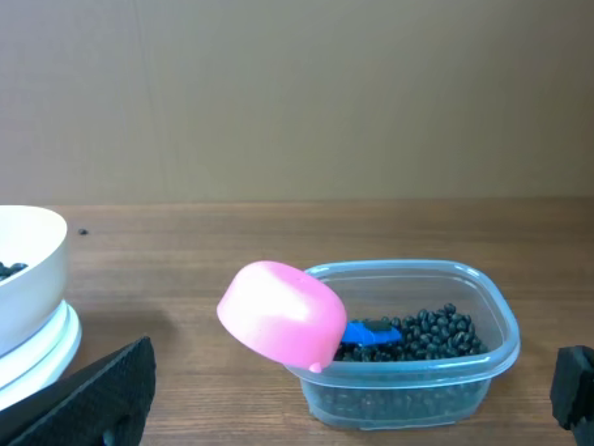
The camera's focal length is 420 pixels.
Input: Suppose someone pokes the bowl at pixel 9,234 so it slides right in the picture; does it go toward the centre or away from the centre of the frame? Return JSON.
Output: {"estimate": "toward the centre"}
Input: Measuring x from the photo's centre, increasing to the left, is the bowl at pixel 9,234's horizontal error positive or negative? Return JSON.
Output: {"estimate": "positive"}
